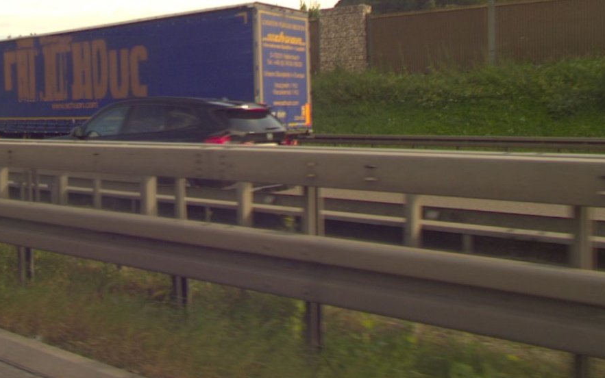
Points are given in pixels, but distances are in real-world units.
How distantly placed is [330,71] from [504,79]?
38.4 feet

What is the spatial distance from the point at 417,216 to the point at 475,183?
6.23 ft

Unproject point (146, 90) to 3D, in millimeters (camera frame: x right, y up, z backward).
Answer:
(-4302, 2654, -18504)

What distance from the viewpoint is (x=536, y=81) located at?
25448 millimetres

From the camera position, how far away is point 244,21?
16626mm

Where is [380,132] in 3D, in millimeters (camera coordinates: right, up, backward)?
(773, 575, -7346)

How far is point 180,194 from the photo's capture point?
20.3 ft

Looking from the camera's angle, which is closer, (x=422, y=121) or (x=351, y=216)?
(x=351, y=216)

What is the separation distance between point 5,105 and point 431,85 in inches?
620

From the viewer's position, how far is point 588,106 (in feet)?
78.1

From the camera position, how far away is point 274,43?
53.5ft

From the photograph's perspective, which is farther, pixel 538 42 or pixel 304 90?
pixel 538 42

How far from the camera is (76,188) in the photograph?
7004 mm

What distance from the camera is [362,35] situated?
57.1ft

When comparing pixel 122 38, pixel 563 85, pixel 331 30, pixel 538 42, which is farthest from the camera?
pixel 538 42

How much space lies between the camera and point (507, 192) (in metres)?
3.21

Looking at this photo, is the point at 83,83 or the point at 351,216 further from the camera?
the point at 83,83

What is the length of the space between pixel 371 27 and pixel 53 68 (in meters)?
9.94

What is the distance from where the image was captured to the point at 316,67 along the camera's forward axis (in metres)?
15.8

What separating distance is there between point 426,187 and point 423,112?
77.0 ft

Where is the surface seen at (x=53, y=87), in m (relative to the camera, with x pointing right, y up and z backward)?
(-7.85, 3.07, -20.49)

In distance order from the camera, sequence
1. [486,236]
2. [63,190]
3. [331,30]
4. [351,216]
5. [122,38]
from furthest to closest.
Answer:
[122,38] > [331,30] > [63,190] > [351,216] > [486,236]

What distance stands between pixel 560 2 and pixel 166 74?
16063mm
